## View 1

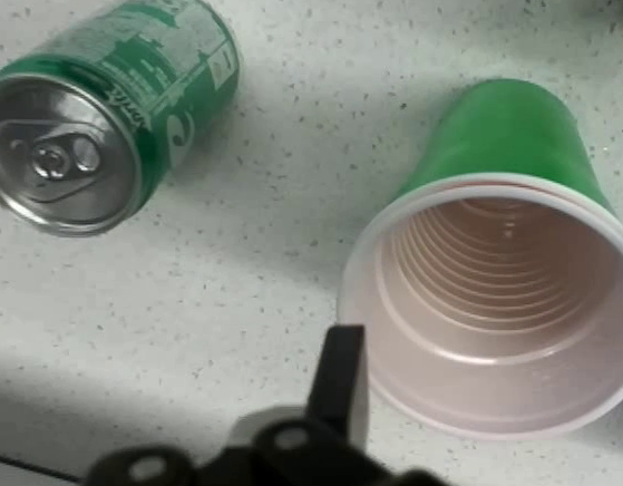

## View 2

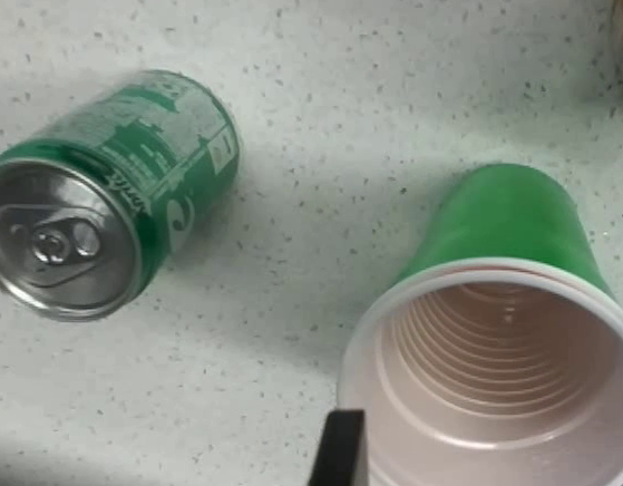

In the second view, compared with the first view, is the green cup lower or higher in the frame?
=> Lower.
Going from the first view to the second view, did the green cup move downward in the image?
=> Yes.
